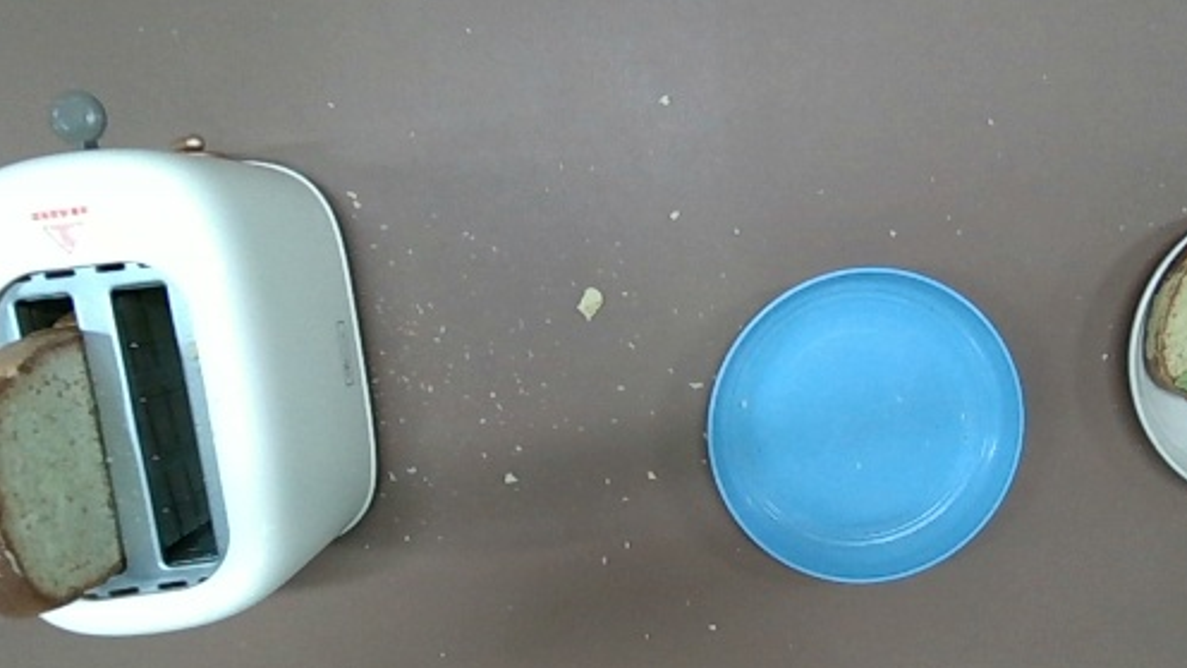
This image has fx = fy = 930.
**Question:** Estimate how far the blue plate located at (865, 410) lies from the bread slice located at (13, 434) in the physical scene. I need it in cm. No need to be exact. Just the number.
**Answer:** 44

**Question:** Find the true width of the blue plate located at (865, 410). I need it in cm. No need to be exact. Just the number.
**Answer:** 20

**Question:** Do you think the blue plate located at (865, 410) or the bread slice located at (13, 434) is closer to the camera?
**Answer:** bread slice

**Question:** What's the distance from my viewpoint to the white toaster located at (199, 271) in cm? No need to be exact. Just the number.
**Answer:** 41

